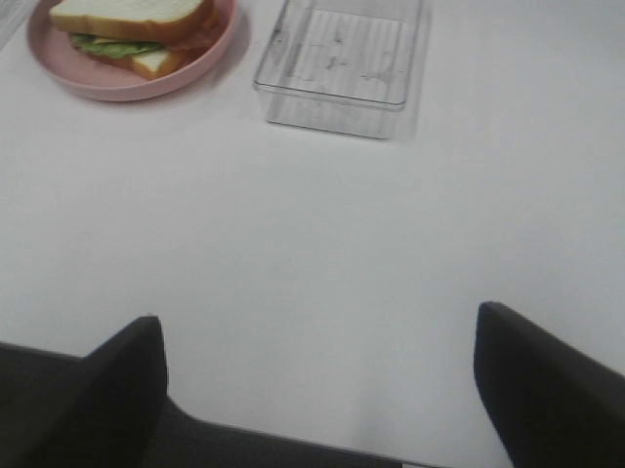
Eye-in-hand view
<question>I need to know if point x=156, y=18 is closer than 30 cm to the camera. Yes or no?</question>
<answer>no</answer>
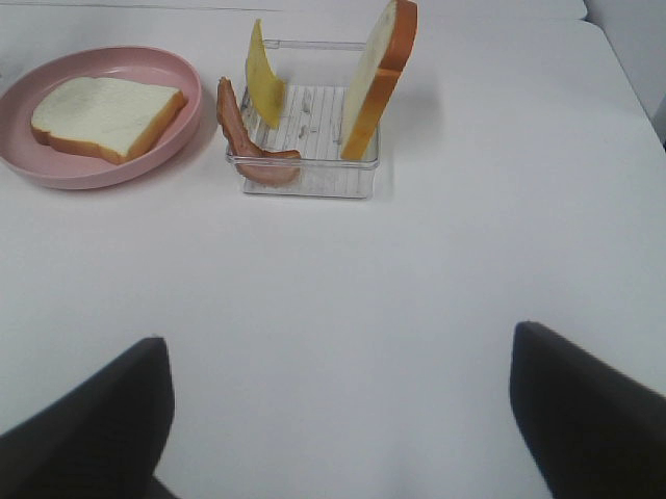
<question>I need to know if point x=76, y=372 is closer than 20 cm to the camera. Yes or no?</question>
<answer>no</answer>
